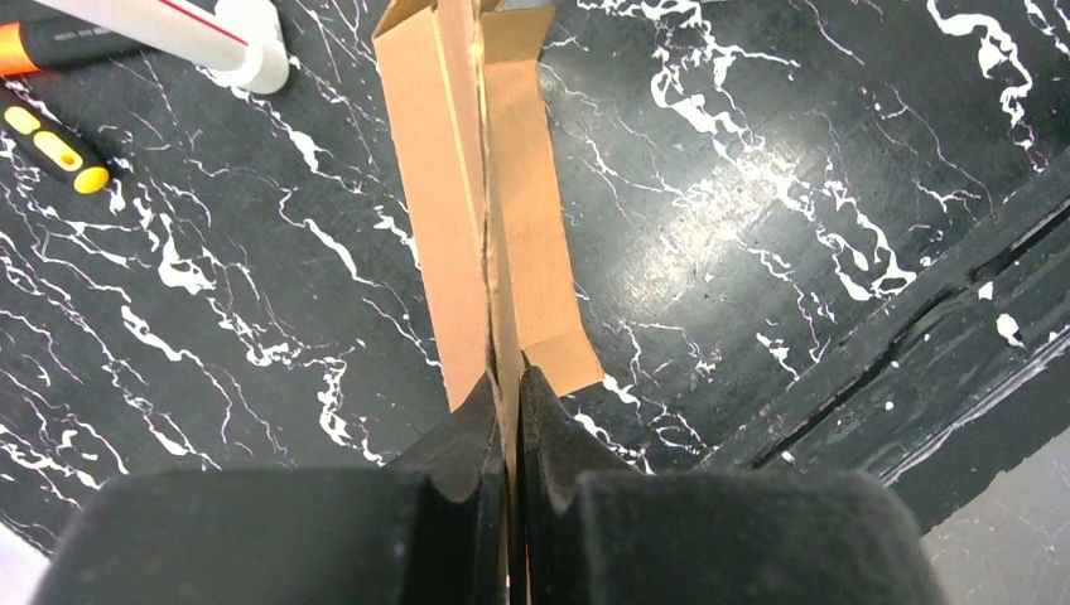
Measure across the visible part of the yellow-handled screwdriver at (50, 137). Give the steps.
Real size ≈ 2.8 cm
Edge pixels: (34, 162), (59, 125)
Size in the image = √((59 − 34)² + (162 − 125)²) = 45 px
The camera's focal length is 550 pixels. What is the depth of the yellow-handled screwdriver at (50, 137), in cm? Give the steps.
Distance from the camera = focal length × real size / size in the image = 550 × 2.8 / 45 = 34.2 cm
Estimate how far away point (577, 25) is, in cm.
33.3
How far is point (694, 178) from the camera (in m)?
0.35
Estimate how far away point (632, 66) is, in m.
0.34
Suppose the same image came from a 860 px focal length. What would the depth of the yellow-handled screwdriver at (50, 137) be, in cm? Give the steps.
Distance from the camera = focal length × real size / size in the image = 860 × 2.8 / 45 = 53.5 cm
